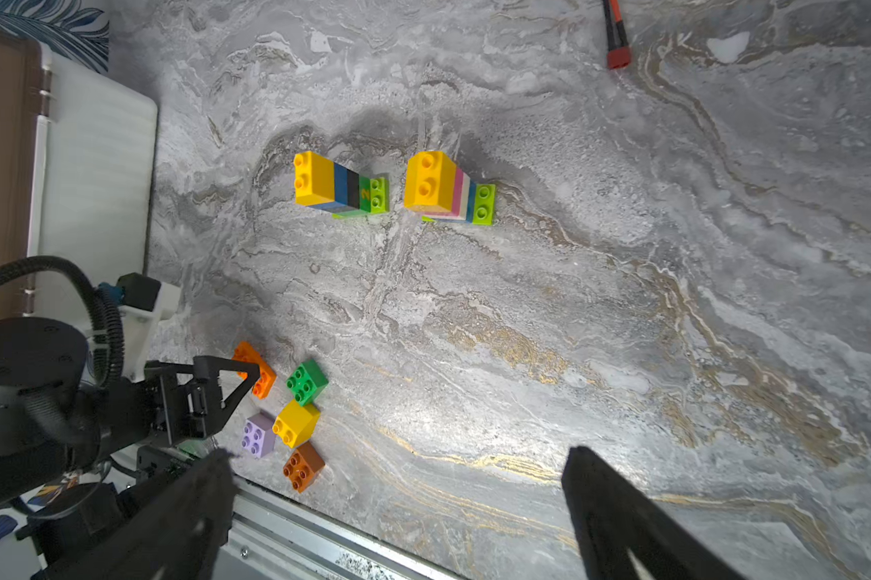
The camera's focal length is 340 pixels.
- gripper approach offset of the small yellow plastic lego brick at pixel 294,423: 19.3 centimetres
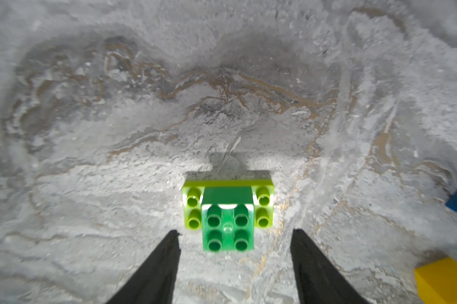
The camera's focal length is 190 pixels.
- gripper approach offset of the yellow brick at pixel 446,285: 1.9 centimetres
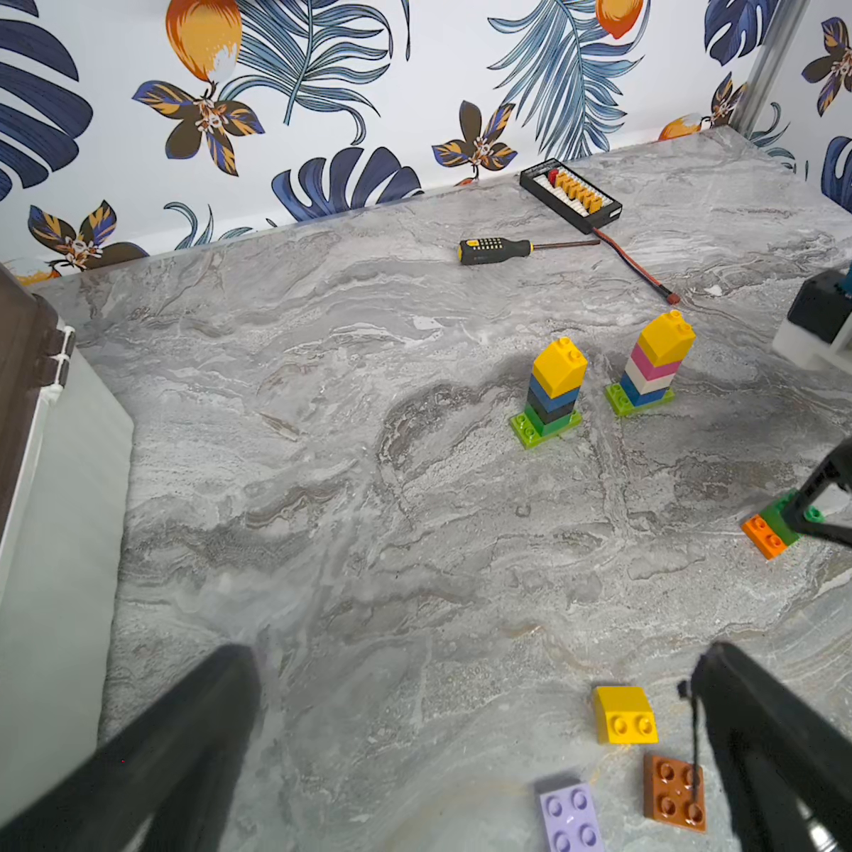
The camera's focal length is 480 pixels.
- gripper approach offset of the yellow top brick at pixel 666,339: 33.5 centimetres
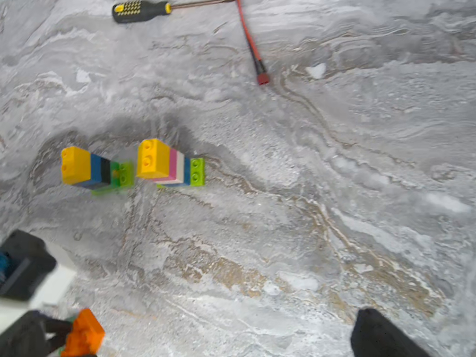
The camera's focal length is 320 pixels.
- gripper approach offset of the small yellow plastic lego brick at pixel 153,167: 21.2 centimetres
